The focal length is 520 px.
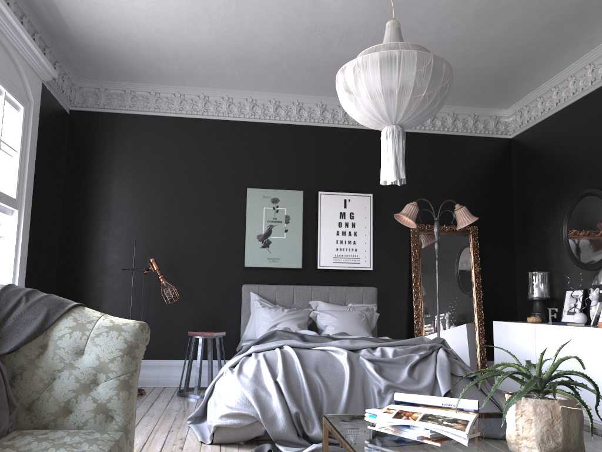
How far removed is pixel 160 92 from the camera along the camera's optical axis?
694 cm

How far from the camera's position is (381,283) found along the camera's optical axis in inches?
280

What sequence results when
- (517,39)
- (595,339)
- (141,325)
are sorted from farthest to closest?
(517,39), (595,339), (141,325)

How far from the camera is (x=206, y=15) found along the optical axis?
206 inches

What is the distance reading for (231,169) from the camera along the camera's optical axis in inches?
276

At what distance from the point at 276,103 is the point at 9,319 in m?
5.20

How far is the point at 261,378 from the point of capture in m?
4.04

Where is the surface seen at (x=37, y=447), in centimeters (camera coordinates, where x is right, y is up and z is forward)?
(-108, -86, 213)

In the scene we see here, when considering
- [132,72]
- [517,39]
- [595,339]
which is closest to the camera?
[595,339]

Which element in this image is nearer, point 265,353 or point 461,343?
point 265,353

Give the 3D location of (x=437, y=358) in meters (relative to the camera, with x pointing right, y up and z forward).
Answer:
(1.14, -1.02, 4.35)

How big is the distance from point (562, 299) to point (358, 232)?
8.68 ft

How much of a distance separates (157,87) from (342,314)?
3826 millimetres

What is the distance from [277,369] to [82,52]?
4402mm

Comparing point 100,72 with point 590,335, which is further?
point 100,72

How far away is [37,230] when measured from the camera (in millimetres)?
5831

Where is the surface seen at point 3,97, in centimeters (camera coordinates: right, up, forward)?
(-266, 124, 467)

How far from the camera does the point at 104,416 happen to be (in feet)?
8.44

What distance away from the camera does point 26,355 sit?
2581 millimetres

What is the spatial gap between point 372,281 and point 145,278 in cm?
300

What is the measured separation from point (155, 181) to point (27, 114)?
1.93 m

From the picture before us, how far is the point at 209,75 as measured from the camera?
660 centimetres
